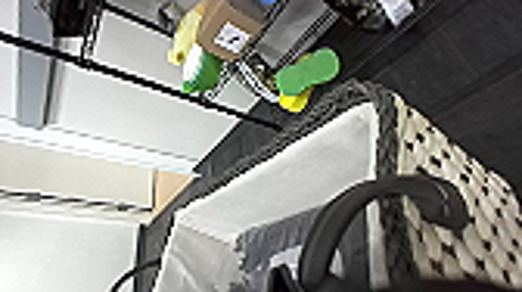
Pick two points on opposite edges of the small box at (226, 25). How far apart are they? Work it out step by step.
Actual size ≈ 15.1 cm
Edge pixels: (203, 16), (255, 37)
Apparent size = √((255 - 203)² + (37 - 16)²) = 56 px
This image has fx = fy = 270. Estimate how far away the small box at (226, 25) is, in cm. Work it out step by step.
Depth = focal length × actual size / apparent size = 270 × 15.1 / 56 = 72.8 cm
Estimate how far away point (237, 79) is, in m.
1.203
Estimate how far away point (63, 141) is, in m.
1.706
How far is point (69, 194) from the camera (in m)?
2.662
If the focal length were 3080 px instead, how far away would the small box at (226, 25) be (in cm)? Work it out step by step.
Depth = focal length × actual size / apparent size = 3080 × 15.1 / 56 = 830.5 cm
